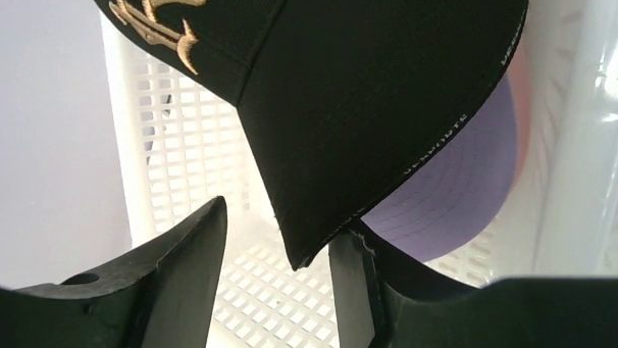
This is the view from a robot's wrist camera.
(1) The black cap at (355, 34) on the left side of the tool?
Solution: No
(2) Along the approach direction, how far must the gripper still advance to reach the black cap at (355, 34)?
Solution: 0.3 inches
